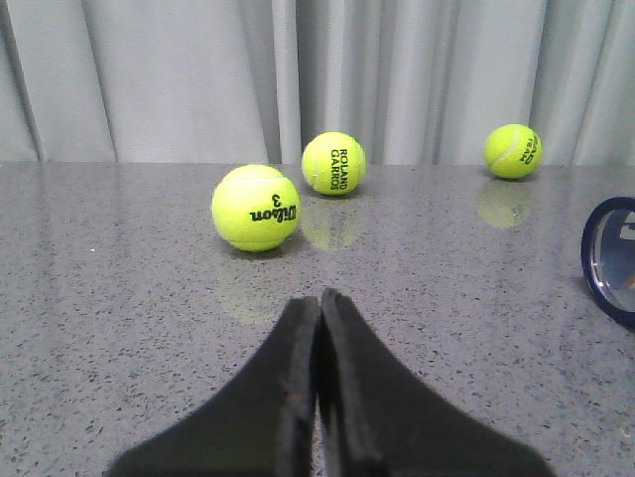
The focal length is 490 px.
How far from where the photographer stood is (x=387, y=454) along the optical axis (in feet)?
0.187

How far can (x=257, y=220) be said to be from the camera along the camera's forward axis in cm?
34.9

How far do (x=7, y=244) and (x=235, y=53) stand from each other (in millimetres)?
328

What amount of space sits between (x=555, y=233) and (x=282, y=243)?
0.795 feet

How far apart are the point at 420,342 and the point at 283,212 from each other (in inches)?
5.45

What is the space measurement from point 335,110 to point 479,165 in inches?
8.49

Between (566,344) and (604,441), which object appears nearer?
(604,441)

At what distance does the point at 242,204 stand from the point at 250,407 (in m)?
0.283

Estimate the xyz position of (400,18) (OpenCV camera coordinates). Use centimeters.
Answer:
(9.9, -23.9, 59.2)

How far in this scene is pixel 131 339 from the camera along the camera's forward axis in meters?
0.271

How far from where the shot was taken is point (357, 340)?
0.094m

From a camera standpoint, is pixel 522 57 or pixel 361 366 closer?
pixel 361 366

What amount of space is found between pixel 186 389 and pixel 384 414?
0.624ft

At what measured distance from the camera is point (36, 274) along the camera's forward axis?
1.114ft

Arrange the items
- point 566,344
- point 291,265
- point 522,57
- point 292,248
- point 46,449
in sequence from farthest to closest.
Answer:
point 522,57, point 292,248, point 291,265, point 566,344, point 46,449

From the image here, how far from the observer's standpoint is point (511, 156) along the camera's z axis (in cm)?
56.4

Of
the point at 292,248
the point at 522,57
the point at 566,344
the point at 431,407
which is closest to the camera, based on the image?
the point at 431,407

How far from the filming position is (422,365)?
0.836 ft

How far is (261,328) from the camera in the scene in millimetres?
283

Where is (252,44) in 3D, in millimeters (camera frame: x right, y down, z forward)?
(-80, -210, 596)

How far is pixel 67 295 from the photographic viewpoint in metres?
0.314

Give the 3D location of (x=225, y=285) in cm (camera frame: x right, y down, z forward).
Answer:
(-6.3, 4.7, 32.9)
